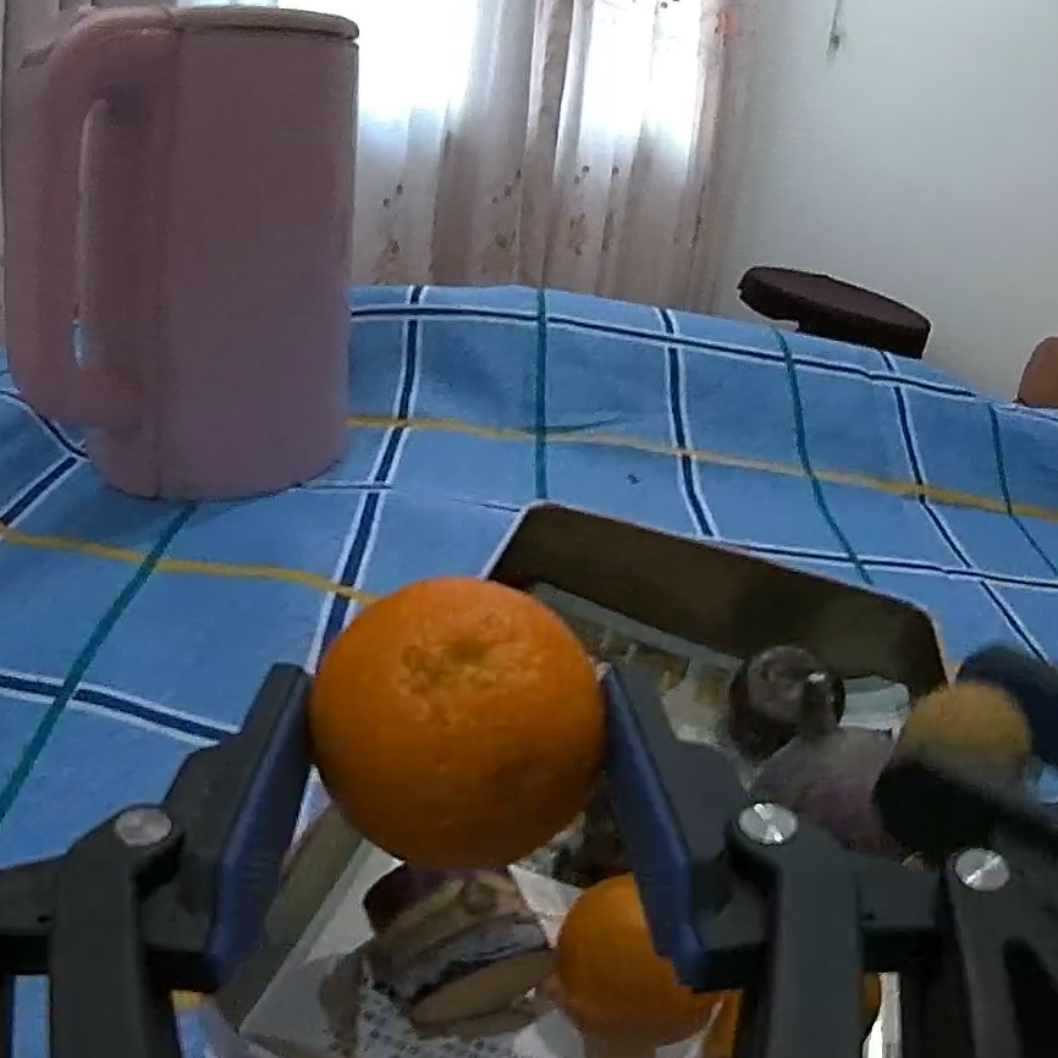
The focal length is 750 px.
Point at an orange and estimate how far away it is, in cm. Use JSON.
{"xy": [452, 718], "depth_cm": 9.7}
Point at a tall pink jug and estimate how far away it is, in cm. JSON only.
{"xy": [187, 222], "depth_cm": 27.0}
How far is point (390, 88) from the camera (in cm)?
111.6
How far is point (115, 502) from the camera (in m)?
0.31
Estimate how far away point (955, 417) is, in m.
0.40
